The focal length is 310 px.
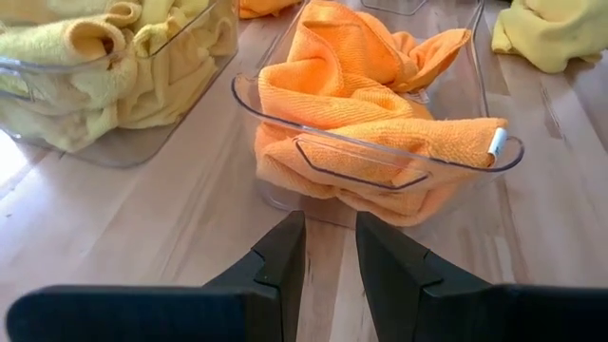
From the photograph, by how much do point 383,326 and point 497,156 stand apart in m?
0.111

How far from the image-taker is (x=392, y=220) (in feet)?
0.678

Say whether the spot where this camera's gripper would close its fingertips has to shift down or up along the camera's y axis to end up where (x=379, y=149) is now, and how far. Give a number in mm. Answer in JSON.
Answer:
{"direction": "up", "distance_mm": 31}

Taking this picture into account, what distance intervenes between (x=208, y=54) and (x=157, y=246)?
0.718ft

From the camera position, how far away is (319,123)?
194 millimetres

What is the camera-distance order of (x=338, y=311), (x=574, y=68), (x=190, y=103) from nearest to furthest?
(x=338, y=311)
(x=190, y=103)
(x=574, y=68)

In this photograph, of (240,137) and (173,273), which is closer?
(173,273)

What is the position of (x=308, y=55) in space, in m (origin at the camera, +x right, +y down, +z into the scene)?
(0.001, -0.088, 0.230)

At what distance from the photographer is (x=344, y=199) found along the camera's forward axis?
231 mm

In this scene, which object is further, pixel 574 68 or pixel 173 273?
pixel 574 68

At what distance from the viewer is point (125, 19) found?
0.246 meters

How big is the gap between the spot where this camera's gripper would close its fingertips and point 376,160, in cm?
5.9

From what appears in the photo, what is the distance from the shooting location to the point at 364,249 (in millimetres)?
93

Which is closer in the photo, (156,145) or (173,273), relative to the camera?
(173,273)

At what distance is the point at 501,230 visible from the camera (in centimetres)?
26.1

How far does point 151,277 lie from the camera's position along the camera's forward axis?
0.214 metres

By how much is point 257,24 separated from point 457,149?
1.265 ft

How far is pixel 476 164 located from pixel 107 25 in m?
0.257

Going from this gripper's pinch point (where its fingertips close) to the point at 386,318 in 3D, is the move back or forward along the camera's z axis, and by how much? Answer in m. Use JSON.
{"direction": "back", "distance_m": 0.032}

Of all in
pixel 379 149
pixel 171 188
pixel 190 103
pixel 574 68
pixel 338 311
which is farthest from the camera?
pixel 574 68

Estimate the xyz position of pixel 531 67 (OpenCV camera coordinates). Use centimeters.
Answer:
(31.6, -14.9, 42.7)

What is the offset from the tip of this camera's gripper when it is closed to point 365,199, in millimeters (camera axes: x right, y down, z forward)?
(30, -2, 98)

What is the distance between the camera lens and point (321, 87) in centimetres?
22.1

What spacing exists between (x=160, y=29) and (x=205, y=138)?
0.099 m

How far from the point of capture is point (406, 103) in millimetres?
200

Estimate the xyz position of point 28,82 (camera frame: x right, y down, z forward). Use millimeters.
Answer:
(-200, -66, 219)

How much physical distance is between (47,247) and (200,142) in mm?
141
